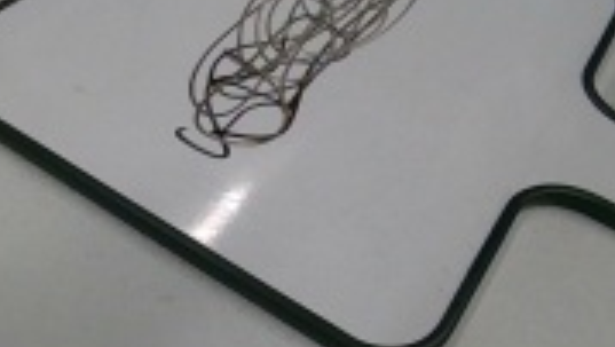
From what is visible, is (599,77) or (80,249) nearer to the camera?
(80,249)

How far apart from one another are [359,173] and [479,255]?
38 millimetres

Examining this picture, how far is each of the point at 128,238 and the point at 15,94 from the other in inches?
2.31

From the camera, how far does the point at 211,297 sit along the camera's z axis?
0.174 metres

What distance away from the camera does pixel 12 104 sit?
0.200 metres

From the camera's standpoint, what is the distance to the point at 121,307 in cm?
16.7

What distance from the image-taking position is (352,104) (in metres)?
0.225

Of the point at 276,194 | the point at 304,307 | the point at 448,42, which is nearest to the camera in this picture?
the point at 304,307

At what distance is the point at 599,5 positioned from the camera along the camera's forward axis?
28.8cm

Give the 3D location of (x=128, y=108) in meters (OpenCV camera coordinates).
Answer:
(-0.051, -0.018, 0.207)

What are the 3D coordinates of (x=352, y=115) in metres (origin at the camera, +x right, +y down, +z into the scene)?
(0.012, -0.017, 0.222)

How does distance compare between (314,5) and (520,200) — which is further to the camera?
(314,5)

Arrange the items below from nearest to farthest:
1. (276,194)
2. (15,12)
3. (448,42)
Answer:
1. (276,194)
2. (15,12)
3. (448,42)

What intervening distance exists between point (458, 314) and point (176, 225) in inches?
2.79

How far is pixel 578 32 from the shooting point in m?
0.272

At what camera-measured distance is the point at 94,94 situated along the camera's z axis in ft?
0.682

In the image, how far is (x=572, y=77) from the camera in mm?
254

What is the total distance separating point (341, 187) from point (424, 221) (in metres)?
0.023

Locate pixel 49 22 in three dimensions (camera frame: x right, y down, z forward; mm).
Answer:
(-80, -47, 226)

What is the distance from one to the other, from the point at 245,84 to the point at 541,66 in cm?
10.0

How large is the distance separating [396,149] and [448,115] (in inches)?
0.98

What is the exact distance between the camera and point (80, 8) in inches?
9.18

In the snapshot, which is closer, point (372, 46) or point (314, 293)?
point (314, 293)
